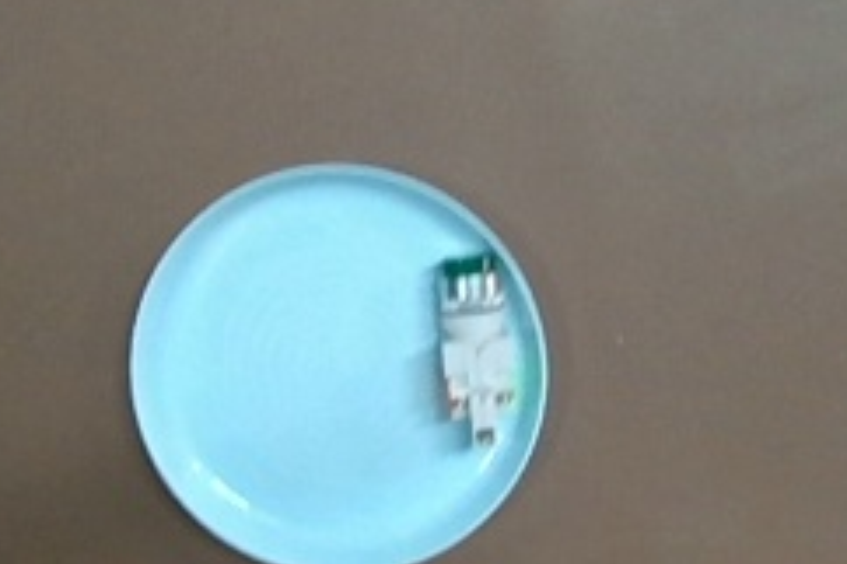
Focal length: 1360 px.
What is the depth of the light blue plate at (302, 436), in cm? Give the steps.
Real size ~ 18.7 cm
Opposite edges: (131, 371), (547, 371)
Size in pixels = 547 - 131 = 416 px
Distance = focal length * real size / size in pixels = 1360 * 18.7 / 416 = 61.1 cm
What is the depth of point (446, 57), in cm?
58.0
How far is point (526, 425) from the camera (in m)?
0.600
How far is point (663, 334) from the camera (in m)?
0.599
